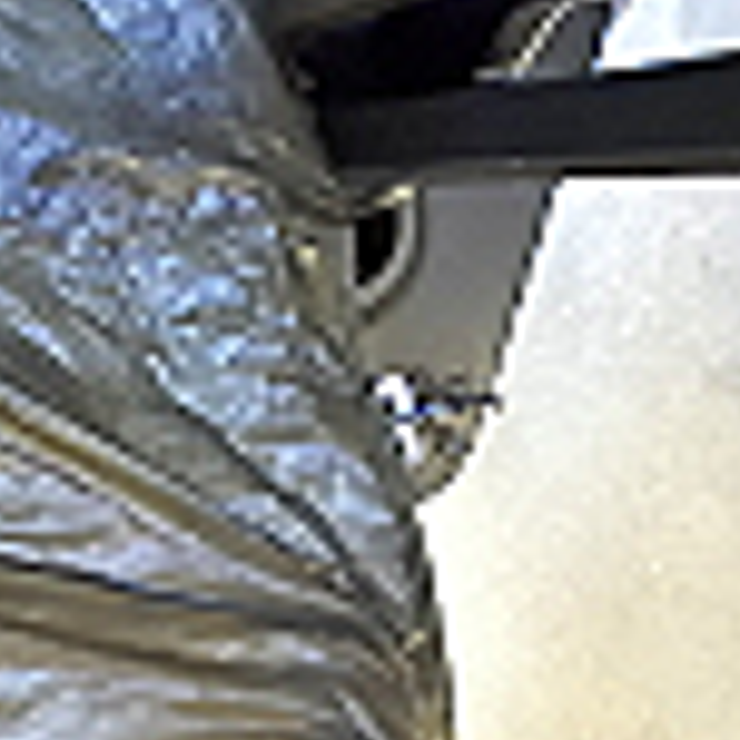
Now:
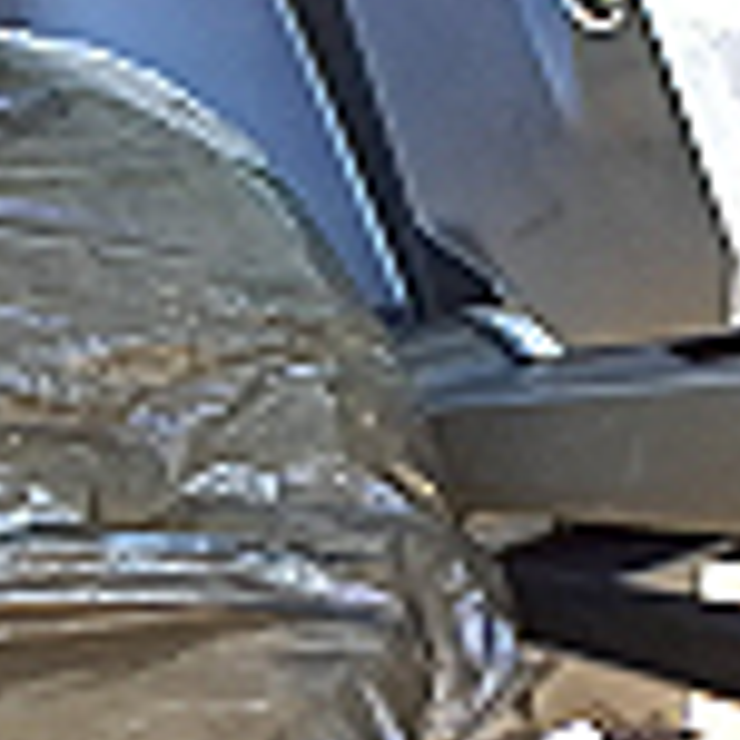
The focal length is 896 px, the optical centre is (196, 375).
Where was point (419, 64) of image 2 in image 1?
out of view
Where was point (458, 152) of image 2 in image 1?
out of view
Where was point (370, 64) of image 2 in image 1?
out of view
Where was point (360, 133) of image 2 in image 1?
out of view
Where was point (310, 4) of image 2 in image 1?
out of view
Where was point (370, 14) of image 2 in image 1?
out of view
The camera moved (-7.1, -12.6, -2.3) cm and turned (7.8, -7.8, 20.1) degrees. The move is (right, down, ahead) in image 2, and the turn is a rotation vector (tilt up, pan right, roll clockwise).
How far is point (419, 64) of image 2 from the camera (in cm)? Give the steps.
Same point in image 1: out of view, so can't triangulate
Estimated depth: about 52.5 cm
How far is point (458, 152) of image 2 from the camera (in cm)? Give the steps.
Same point in image 1: out of view, so can't triangulate
Estimated depth: about 52.4 cm
